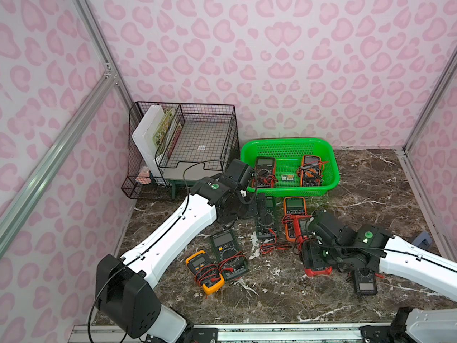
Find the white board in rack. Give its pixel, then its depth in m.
(143, 136), 0.906 m
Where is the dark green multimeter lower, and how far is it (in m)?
(229, 249), 0.893 m
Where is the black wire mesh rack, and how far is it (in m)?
(170, 141), 0.984 m
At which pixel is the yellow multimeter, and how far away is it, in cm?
(206, 273), 82.6 cm
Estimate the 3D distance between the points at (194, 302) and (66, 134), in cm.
60.6
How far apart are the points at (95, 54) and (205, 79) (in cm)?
35.7
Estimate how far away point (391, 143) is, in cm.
126.3
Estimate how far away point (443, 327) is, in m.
0.54
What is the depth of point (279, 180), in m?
1.11
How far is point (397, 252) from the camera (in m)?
0.50
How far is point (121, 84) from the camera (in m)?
0.99
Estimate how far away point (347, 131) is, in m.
1.21
